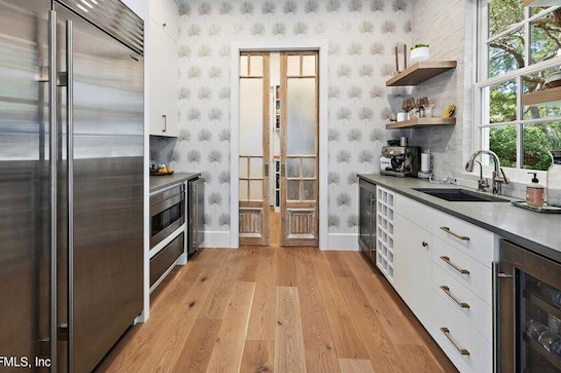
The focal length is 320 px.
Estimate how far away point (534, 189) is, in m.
1.578
